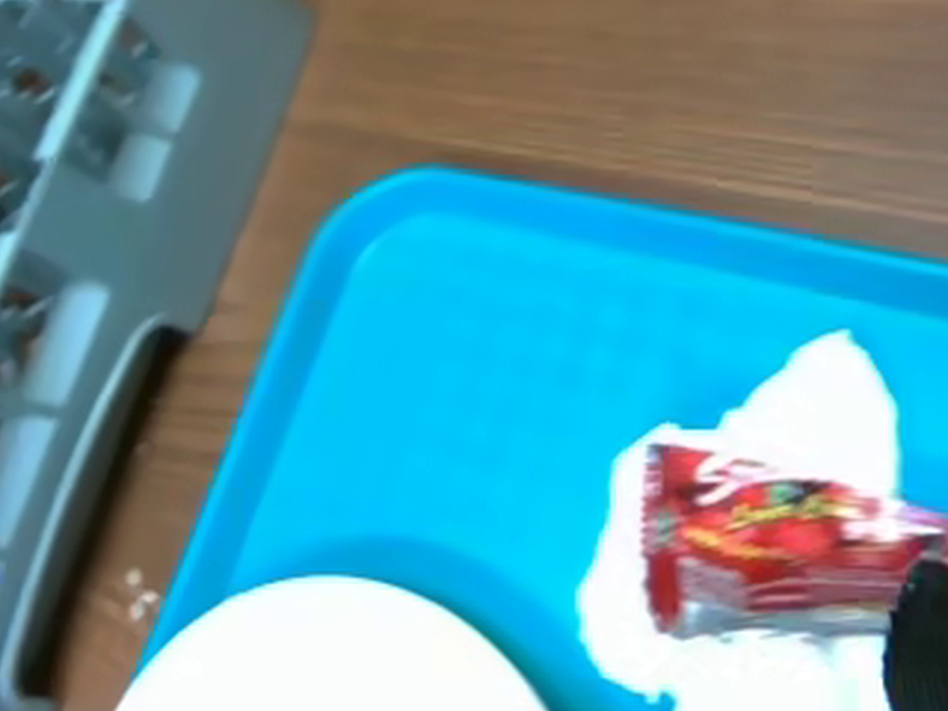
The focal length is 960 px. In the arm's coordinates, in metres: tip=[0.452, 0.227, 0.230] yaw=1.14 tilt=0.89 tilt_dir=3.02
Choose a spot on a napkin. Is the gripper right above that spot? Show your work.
Napkin: pixel (789, 419)
Where the gripper would land: (685, 650)
Error right in the picture ≈ 0.037 m
Error up in the picture ≈ 0.064 m
Picture right, in the arm's axes = (cos(yaw), sin(yaw)) = (cos(1.14), sin(1.14)) = (0.418, 0.909)
Picture up, in the arm's axes = (-sin(yaw), cos(yaw)) = (-0.909, 0.418)
Move = error right * picture right + error up * picture up = 0.037 * (0.418, 0.909) + 0.064 * (-0.909, 0.418) = (-0.043, 0.060) m
New position = tip + move = (0.452, 0.227) + (-0.043, 0.060) = (0.409, 0.287) m
Distance to move = sqrt((-0.043)^2 + 0.060^2) = 0.074 m
Lined up (within 0.02 m)? 0.074 >= 0.02, so no
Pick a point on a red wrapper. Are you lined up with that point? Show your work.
Red wrapper: pixel (881, 537)
Where the gripper would land: (685, 650)
Error right in the picture ≈ 0.056 m
Error up in the picture ≈ 0.028 m
Picture right, in the arm's axes = (cos(yaw), sin(yaw)) = (cos(1.14), sin(1.14)) = (0.418, 0.909)
Picture up, in the arm's axes = (-sin(yaw), cos(yaw)) = (-0.909, 0.418)
Move = error right * picture right + error up * picture up = 0.056 * (0.418, 0.909) + 0.028 * (-0.909, 0.418) = (-0.002, 0.063) m
New position = tip + move = (0.452, 0.227) + (-0.002, 0.063) = (0.450, 0.290) m
Distance to move = sqrt((-0.002)^2 + 0.063^2) = 0.063 m
Lined up (within 0.02 m)? 0.063 >= 0.02, so no
